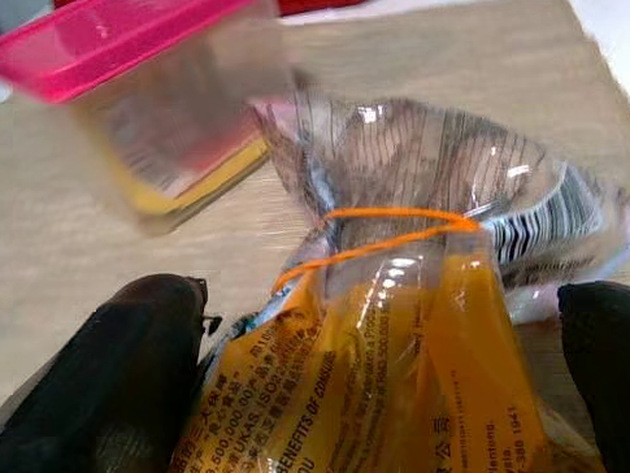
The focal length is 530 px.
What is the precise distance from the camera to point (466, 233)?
0.097m

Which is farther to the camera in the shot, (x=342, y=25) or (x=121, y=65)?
(x=342, y=25)

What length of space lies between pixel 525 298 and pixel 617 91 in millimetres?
128

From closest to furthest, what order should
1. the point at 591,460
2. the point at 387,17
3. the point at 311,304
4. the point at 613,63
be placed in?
the point at 591,460 < the point at 311,304 < the point at 613,63 < the point at 387,17

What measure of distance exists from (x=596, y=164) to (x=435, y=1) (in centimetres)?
17.2

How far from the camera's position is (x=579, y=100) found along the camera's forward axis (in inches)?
7.65

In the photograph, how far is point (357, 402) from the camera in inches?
3.10

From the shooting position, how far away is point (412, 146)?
124mm

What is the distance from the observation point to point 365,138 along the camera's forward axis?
0.130 m

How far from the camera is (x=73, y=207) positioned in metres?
0.215

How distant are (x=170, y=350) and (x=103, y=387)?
1.8cm

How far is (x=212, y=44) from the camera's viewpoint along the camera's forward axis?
178mm

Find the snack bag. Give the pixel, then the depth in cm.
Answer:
[424,365], 8.4 cm

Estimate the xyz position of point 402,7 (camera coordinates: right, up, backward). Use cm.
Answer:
(5.0, 13.3, -30.3)

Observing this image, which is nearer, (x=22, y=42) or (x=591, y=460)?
(x=591, y=460)

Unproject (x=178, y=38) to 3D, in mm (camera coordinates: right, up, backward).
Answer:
(-43, 62, -169)

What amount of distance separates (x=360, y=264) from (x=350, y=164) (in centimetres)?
3.6

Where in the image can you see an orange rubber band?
(392, 212)

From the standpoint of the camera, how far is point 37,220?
214 millimetres
